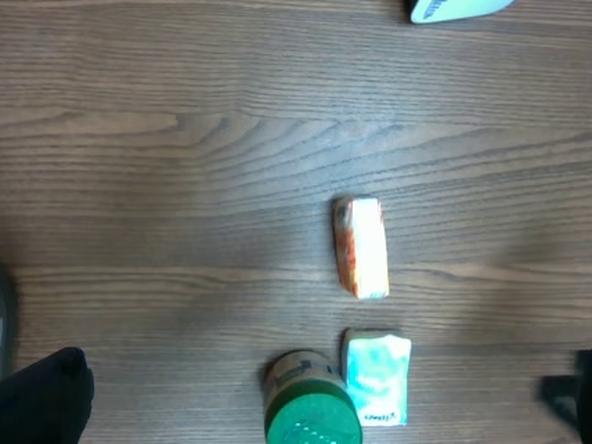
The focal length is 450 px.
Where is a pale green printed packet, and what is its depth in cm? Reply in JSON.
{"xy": [374, 350], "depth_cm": 35.9}
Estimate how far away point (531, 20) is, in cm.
39.2
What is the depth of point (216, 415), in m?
0.38
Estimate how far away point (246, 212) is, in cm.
37.0
